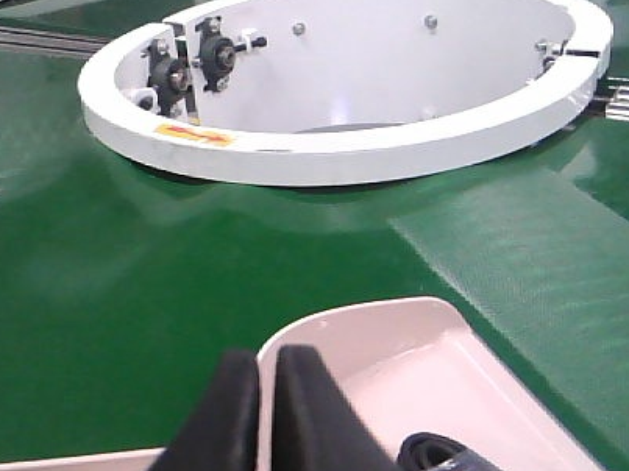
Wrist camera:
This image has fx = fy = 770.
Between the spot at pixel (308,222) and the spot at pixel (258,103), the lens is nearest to the spot at pixel (308,222).
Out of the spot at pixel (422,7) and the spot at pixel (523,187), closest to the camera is the spot at pixel (523,187).
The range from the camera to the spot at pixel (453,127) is 65.1 centimetres.
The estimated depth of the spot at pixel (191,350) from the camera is 47.8 centimetres.
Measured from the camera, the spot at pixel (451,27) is 111.5 centimetres away.
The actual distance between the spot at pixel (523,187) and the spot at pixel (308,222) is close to 17.5 centimetres.
